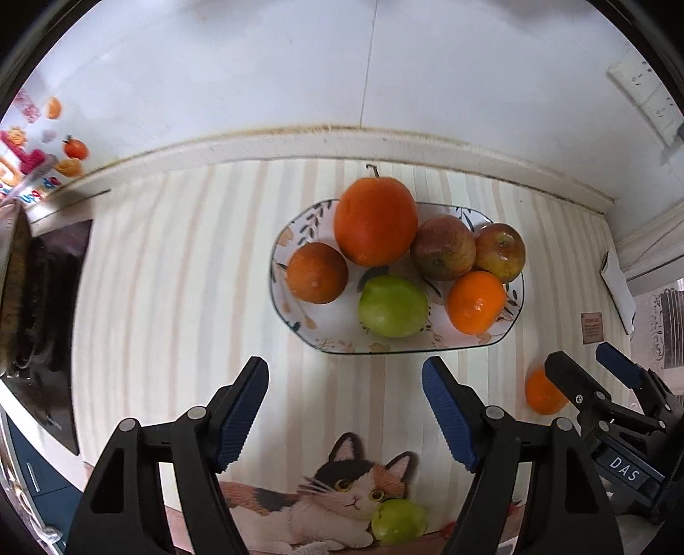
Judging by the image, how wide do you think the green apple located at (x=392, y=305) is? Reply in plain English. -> roughly 6.3 cm
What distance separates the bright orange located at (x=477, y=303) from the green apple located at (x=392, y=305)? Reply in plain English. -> My estimate is 7.9 cm.
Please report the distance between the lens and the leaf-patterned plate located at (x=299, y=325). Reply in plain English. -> 23.8 cm.
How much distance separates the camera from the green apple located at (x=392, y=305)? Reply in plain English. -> I'd estimate 20.9 cm.
